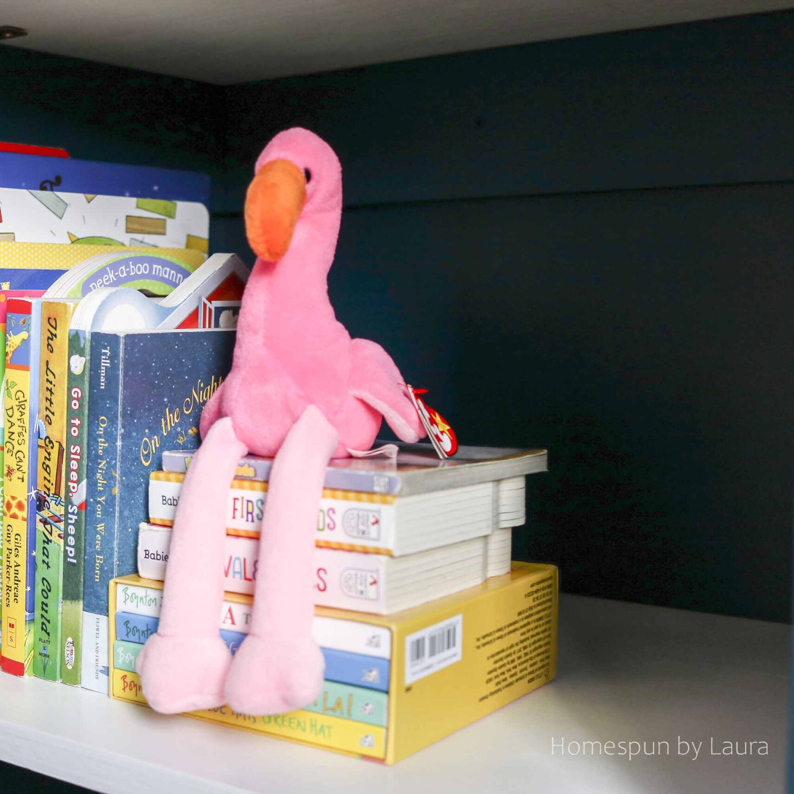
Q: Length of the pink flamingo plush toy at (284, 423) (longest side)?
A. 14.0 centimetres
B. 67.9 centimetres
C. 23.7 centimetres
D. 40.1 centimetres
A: C. 23.7 centimetres
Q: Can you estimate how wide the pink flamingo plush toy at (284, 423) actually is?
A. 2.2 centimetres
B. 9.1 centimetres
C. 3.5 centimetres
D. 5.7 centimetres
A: B. 9.1 centimetres
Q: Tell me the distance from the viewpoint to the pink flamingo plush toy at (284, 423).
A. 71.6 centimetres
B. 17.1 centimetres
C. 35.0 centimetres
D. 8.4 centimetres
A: A. 71.6 centimetres
